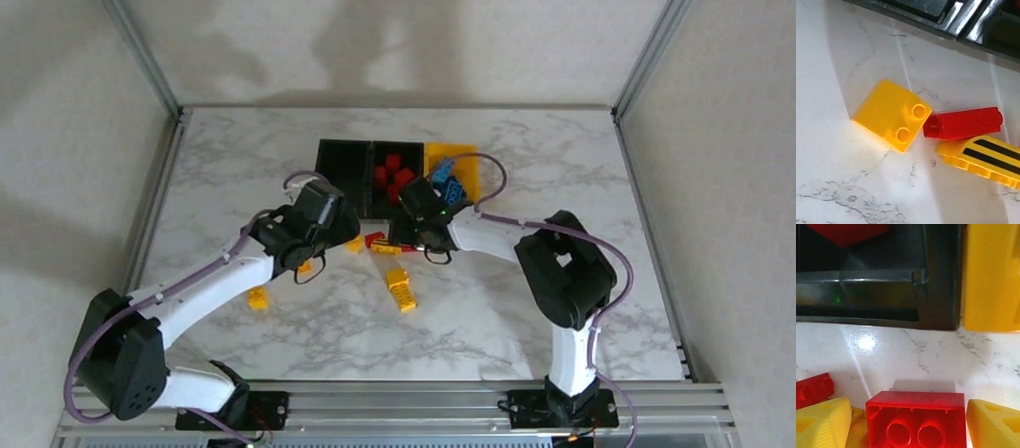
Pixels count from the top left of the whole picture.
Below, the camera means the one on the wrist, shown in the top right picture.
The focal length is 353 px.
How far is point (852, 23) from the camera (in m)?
0.226
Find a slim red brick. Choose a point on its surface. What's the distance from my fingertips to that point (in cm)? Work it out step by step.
Where the fingertips would meet: at (894, 183), depth ≈ 9.5 cm
Slim red brick: at (962, 123), depth ≈ 20.7 cm
Ahead = object depth - fingertip depth = 20.7 - 9.5 = 11.2 cm
Right of the fingertips ≈ 4.1 cm
Down from the fingertips ≈ -0.1 cm
Total distance = √(ahead² + right² + down²) = √(11.2² + 4.1² + (-0.1)²) = 11.9 cm
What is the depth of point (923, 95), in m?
0.235
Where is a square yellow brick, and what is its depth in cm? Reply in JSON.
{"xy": [892, 114], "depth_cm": 19.9}
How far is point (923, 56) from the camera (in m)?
0.238
